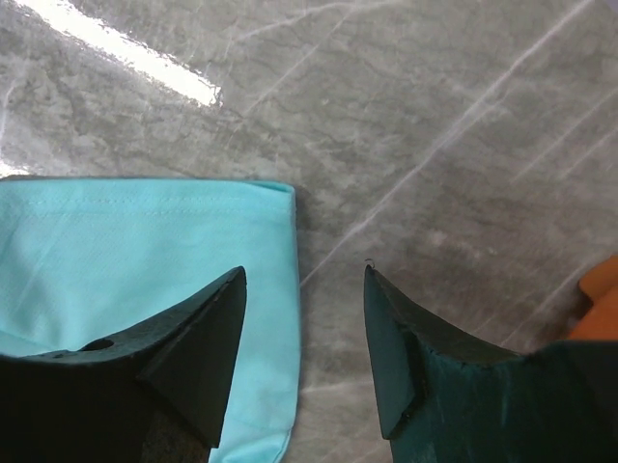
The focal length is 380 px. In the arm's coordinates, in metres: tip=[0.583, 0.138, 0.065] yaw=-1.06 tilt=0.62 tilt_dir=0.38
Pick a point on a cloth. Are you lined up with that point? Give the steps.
Cloth: pixel (99, 255)
Going straight down, the gripper lands at: (299, 243)
Error right in the picture ≈ -0.098 m
Error up in the picture ≈ -0.003 m
Picture right, in the arm's axes = (cos(yaw), sin(yaw)) = (cos(-1.06), sin(-1.06)) = (0.489, -0.872)
Picture up, in the arm's axes = (-sin(yaw), cos(yaw)) = (0.872, 0.489)
Move = error right · picture right + error up · picture up = -0.098 · (0.489, -0.872) + (-0.003) · (0.872, 0.489) = (-0.051, 0.084) m
Goal = tip + move = (0.583, 0.138) + (-0.051, 0.084) = (0.532, 0.222) m
Distance to move = √((-0.051)² + 0.084²) = 0.098 m
Lined up (within 0.02 m)? 0.098 ≥ 0.02, so no
